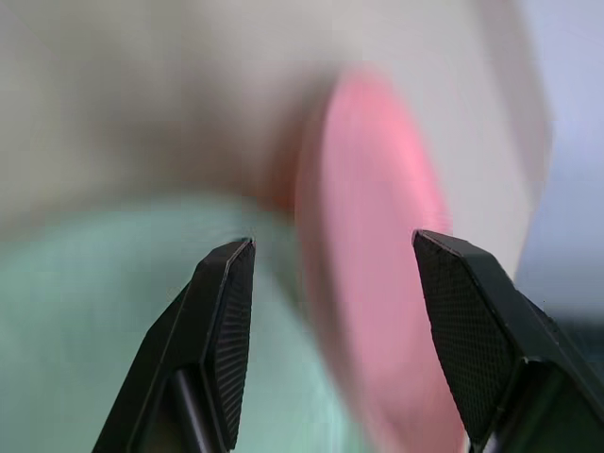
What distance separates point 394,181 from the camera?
0.24m

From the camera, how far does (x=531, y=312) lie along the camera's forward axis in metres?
0.06

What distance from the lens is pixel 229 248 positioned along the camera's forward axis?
0.09 meters

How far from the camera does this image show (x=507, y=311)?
6.3cm

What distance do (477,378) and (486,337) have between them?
1.0 cm

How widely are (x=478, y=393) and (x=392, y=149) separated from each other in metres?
0.19

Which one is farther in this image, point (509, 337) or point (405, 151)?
point (405, 151)

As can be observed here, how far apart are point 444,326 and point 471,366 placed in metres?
0.01

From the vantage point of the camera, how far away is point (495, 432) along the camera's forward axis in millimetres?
64

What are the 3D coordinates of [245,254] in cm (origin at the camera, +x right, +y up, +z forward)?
(-1.2, -0.7, 8.8)

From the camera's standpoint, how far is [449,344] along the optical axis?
0.08m

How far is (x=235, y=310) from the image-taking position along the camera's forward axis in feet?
0.25

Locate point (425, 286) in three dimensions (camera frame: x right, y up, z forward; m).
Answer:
(0.034, -0.016, 0.098)

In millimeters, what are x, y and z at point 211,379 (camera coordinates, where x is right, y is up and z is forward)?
(-14, -26, 62)

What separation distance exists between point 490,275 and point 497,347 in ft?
0.05

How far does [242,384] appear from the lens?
0.08 metres

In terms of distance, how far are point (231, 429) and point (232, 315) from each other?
22 mm

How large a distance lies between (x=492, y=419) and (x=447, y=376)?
0.02 metres

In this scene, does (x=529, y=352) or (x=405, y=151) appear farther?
(x=405, y=151)

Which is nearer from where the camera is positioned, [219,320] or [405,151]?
[219,320]

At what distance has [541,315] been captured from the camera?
65 millimetres
